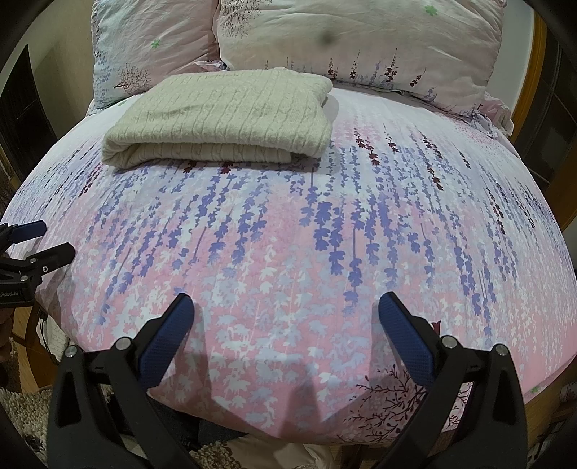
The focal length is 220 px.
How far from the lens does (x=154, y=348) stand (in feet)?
0.221

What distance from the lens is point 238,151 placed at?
0.590ft

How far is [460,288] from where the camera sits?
11.9cm

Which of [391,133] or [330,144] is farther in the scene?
[391,133]

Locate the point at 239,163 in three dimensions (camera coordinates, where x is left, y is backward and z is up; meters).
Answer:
(0.044, -0.187, 0.064)

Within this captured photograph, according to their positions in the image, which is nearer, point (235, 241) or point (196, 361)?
point (196, 361)

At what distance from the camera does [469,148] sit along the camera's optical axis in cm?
24.2

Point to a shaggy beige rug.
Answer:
(22,408)

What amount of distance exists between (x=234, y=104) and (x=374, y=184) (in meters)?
0.142

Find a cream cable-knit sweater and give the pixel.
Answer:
[227, 114]

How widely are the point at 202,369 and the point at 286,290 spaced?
65 millimetres

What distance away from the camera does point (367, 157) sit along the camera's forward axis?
0.198 meters

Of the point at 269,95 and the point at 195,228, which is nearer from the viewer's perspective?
the point at 195,228

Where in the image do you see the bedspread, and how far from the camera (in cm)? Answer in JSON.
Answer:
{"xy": [325, 235], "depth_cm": 14.5}

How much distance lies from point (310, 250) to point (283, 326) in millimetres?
50

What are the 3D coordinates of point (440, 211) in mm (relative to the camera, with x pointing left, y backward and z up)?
(-132, -160, 21)

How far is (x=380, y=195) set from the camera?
168 mm

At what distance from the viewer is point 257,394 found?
8.9 centimetres

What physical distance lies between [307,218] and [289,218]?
0.042 feet

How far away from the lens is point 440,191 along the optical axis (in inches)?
6.91
